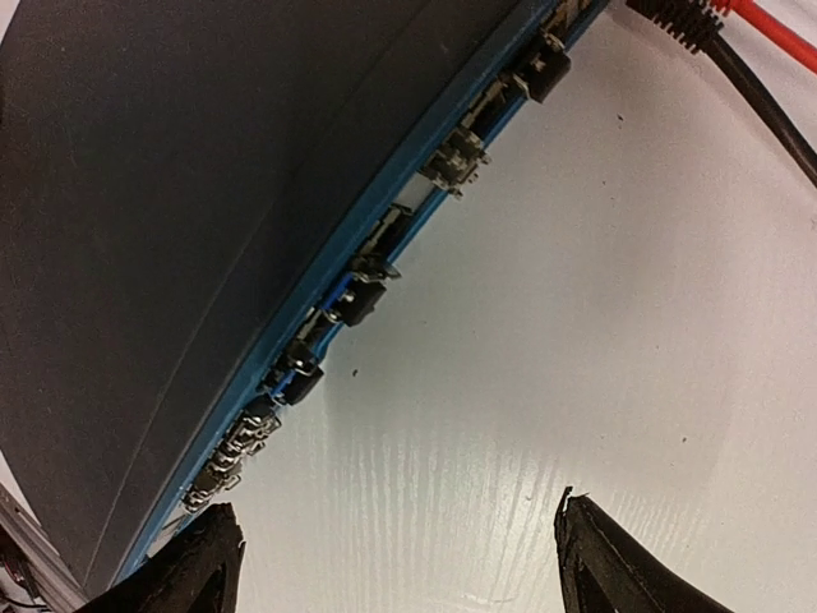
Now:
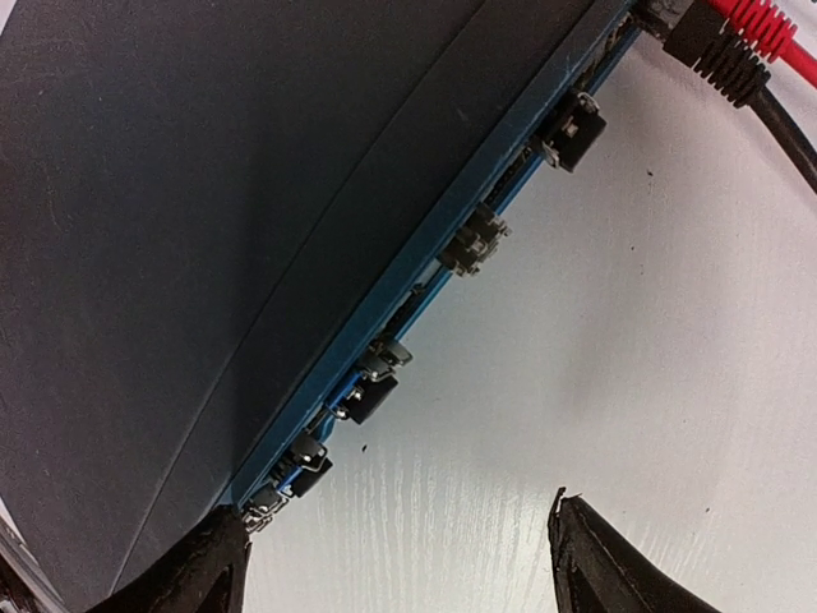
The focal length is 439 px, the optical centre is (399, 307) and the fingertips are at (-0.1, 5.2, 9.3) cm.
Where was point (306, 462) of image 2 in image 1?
[298, 367]
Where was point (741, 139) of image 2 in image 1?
[699, 84]
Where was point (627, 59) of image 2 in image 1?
[601, 19]
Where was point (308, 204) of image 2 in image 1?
[310, 122]
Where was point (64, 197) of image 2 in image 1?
[85, 139]
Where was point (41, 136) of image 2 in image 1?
[63, 88]
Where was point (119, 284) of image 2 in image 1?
[134, 208]
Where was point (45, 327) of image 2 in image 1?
[58, 262]
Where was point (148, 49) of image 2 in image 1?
[163, 4]
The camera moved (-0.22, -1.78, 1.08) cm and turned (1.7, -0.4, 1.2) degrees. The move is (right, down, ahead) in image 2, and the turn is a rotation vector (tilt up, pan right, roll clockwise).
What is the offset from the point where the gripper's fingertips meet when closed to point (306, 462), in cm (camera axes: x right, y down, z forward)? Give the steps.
Same point in image 1: (298, 367)
Lens distortion: too large to triangulate
Estimated depth: about 9.8 cm
Right of the camera: about -2.2 cm
Down from the camera: about 3.7 cm
From the fingertips = (right, down, depth) - fingertips = (-2.2, 3.7, 9.8) - (-0.1, 5.2, 9.3) = (-2.1, -1.5, 0.5) cm
Between the fingers? maybe
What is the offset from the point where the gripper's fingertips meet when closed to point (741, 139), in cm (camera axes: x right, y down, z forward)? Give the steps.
Same point in image 1: (699, 84)
Lens distortion: too large to triangulate
Estimated depth: about 8.5 cm
Right of the camera: about 9.0 cm
Down from the camera: about -4.4 cm
From the fingertips = (right, down, depth) - fingertips = (9.0, -4.4, 8.5) - (-0.1, 5.2, 9.3) = (9.1, -9.6, -0.8) cm
Between the fingers? no
